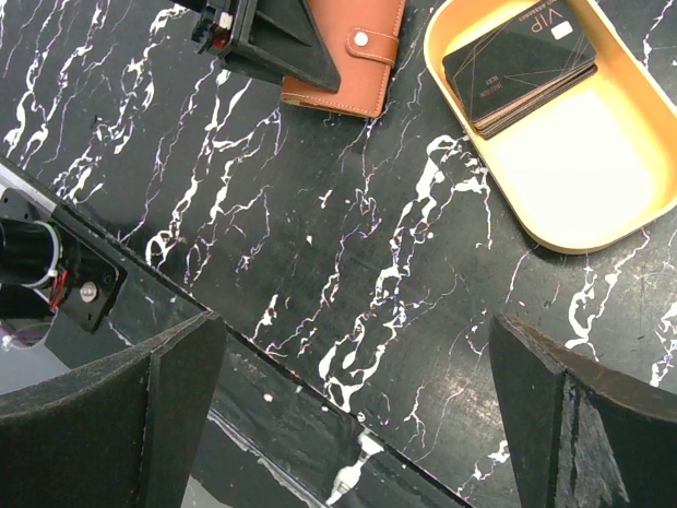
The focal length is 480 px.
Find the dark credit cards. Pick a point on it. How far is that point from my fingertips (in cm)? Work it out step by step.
Where the fingertips would meet: at (353, 323), depth ≈ 14.9 cm
Dark credit cards: at (521, 60), depth ≈ 30.8 cm
Ahead = object depth - fingertip depth = 30.8 - 14.9 = 15.9 cm
Right of the fingertips ≈ 10.1 cm
Down from the fingertips ≈ -15.2 cm
Straight-line distance = sqrt(ahead^2 + right^2 + down^2) = sqrt(15.9^2 + 10.1^2 + (-15.2)^2) = 24.2 cm
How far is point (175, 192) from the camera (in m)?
0.431
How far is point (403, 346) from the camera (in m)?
0.343
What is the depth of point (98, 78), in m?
0.482
